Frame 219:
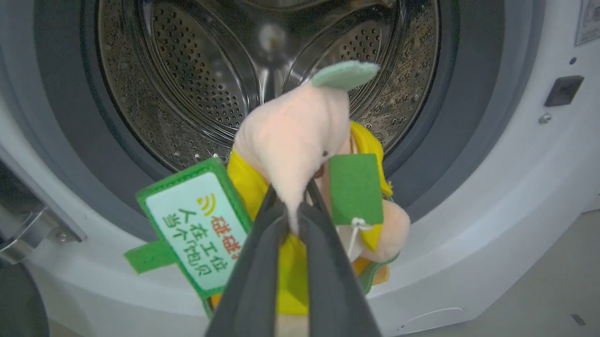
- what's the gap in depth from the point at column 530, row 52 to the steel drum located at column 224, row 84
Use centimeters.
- Approximately 38 centimetres
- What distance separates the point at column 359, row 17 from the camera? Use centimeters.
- Approximately 45 centimetres
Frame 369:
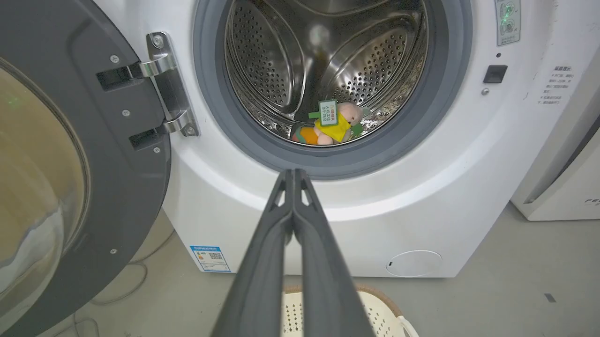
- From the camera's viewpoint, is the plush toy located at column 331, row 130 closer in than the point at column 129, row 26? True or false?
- False
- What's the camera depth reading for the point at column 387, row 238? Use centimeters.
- Approximately 44 centimetres
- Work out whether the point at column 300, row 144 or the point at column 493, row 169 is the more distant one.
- The point at column 300, row 144
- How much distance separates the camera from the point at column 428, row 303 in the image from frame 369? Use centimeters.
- Approximately 51 centimetres
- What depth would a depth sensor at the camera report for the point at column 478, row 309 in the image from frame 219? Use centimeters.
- Approximately 36 centimetres
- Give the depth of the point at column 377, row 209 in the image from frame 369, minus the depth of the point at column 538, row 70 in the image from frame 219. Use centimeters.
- 26 centimetres
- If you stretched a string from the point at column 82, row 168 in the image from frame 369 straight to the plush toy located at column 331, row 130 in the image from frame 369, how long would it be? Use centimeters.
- Approximately 39 centimetres
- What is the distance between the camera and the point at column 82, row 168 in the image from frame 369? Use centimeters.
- Approximately 24 centimetres
